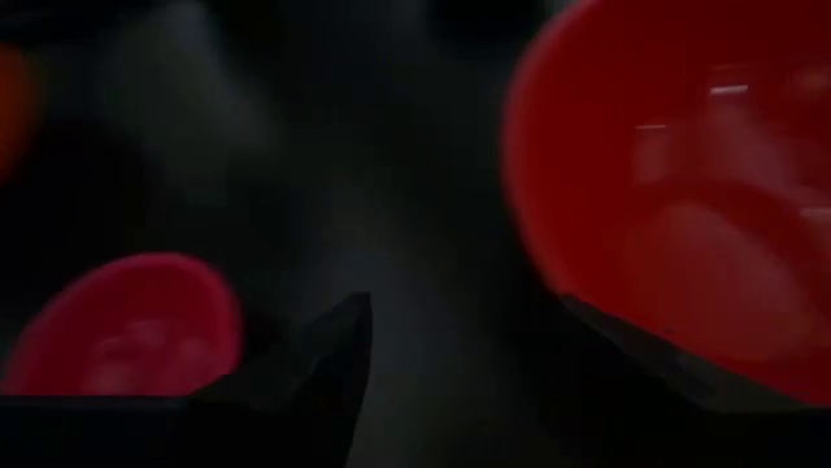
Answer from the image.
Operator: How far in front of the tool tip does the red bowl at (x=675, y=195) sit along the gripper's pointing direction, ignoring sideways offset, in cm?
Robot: 13.2
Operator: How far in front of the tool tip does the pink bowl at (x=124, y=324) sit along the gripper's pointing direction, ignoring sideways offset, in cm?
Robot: 11.1
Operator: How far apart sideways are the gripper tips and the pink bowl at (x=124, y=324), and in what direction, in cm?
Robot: 17.9 to the left
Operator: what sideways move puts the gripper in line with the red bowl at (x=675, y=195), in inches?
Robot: 5.2 to the right
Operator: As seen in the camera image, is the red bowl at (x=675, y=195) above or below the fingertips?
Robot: above
